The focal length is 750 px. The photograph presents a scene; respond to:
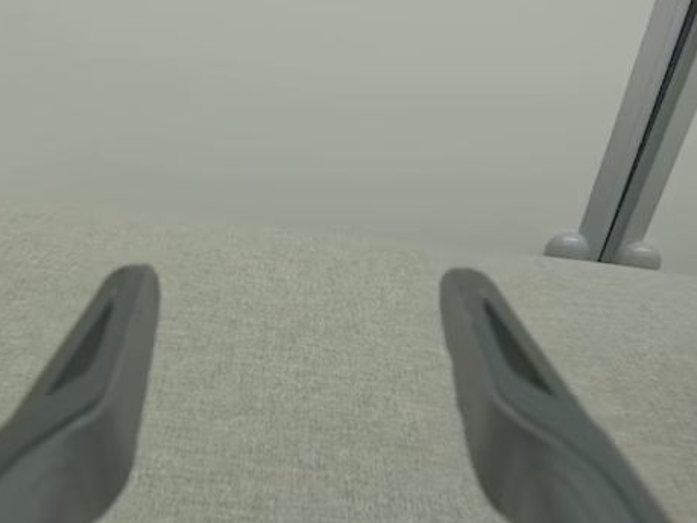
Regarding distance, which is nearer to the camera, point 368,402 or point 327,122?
point 368,402

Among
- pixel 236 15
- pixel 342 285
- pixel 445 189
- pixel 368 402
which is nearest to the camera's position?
pixel 368 402

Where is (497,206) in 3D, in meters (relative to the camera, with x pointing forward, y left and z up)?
(0.694, -0.140, 0.051)

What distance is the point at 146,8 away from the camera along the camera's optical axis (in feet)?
1.991

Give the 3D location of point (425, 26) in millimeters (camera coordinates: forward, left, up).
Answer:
(611, -66, 194)

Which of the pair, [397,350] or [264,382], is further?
[397,350]

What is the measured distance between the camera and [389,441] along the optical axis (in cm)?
25.6

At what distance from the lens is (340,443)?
0.253m

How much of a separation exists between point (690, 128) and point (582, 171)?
0.097m

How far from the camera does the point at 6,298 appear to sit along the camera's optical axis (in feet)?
1.005

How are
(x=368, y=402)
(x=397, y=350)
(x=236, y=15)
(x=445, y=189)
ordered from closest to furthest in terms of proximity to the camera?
1. (x=368, y=402)
2. (x=397, y=350)
3. (x=236, y=15)
4. (x=445, y=189)

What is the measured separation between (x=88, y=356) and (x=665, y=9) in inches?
24.89

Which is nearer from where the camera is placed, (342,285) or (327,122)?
(342,285)

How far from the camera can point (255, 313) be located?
318mm

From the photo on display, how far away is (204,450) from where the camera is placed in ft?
0.794

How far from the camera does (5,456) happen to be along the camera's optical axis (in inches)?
2.79

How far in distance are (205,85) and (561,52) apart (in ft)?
0.994

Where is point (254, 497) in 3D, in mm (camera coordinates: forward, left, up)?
(229, 28, -73)

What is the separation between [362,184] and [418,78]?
0.110 metres

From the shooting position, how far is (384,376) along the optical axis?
288mm

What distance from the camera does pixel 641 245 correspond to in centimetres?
71.1

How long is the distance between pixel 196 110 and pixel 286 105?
3.16 inches

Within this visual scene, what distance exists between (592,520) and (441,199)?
2.068ft
